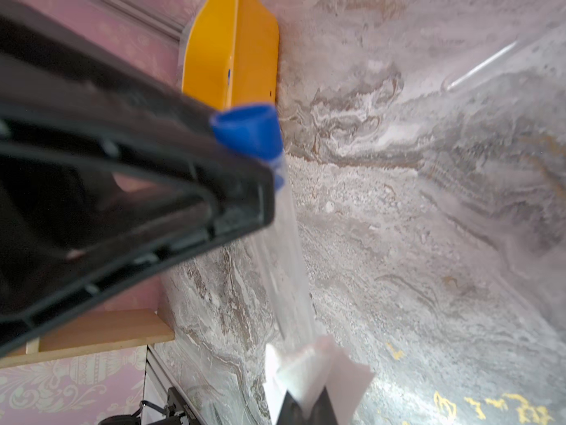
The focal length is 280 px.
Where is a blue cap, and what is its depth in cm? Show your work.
Pixel: (245, 128)
Endpoints: (218, 141), (279, 129)
Apparent span = √((279 − 218)² + (141 − 129)²) = 62 px
True span ≈ 1.4 cm
Depth = focal length × true span ÷ apparent span = 280 × 1.4 ÷ 62 = 6.3 cm
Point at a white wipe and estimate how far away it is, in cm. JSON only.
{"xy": [319, 367], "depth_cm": 8.3}
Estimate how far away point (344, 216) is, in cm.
24.7
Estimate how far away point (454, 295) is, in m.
0.176
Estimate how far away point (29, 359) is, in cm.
42.5
